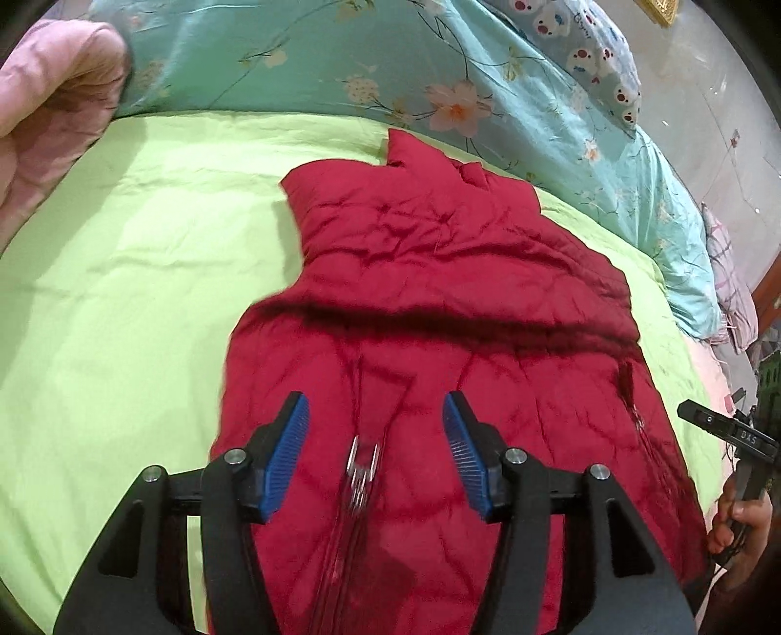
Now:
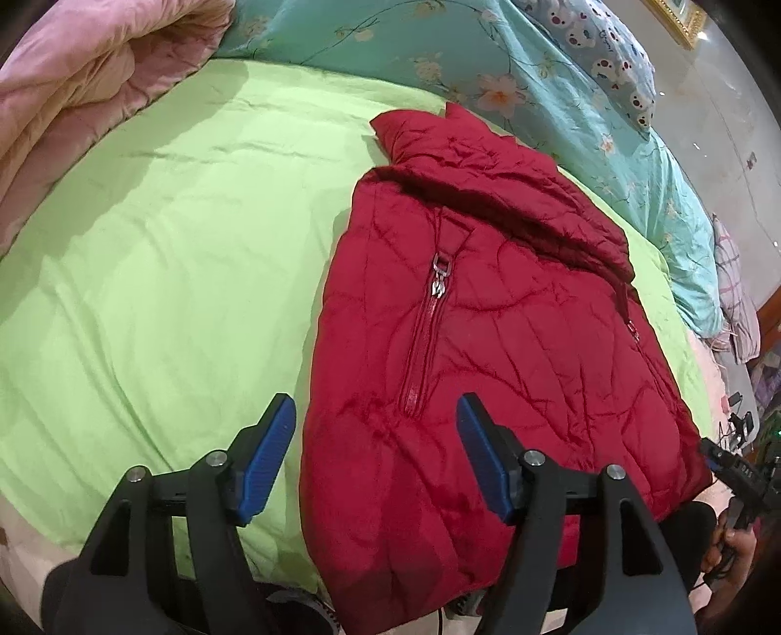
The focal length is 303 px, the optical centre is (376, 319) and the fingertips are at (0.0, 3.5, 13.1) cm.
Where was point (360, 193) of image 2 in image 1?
[233, 358]
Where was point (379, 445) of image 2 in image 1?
out of view
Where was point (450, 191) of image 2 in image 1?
[377, 315]
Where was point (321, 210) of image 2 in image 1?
[204, 365]
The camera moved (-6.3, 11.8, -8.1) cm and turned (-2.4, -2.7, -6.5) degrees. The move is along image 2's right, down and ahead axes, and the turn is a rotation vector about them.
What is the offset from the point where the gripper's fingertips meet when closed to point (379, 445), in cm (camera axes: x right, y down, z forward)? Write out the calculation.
Same point in image 1: out of view, so can't triangulate
Estimated depth ≈ 13.8 cm
Right of the camera ≈ 0.1 cm
Down from the camera ≈ 6.1 cm
From the fingertips = (right, down, depth) - fingertips = (0.1, 6.1, 13.8) - (0.0, 3.5, 13.1) = (0.1, 2.6, 0.7) cm
Would closing now pinch that exact spot? no
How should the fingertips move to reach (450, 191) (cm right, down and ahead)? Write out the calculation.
Same point in image 1: (377, 315)
Lens distortion: too large to triangulate
Estimated depth ≈ 28.0 cm
Right of the camera ≈ 7.5 cm
Down from the camera ≈ -12.9 cm
From the fingertips = (right, down, depth) - fingertips = (7.5, -12.9, 28.0) - (0.0, 3.5, 13.1) = (7.5, -16.4, 14.9) cm
Would closing now pinch that exact spot? no
